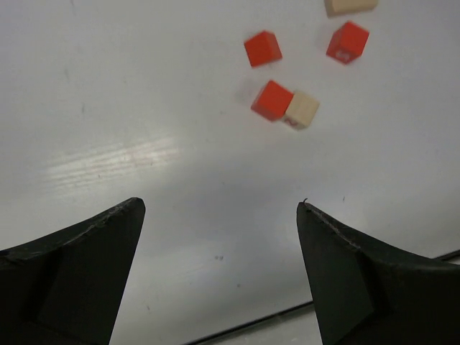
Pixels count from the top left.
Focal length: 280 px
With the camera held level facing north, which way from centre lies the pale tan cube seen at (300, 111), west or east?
east
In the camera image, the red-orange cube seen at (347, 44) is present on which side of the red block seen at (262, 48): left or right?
right
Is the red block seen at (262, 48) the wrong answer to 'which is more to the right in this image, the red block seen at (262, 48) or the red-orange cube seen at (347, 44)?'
yes
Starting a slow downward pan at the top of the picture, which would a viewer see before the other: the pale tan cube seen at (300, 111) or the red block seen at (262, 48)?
the red block
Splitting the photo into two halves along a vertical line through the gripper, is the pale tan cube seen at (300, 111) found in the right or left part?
right
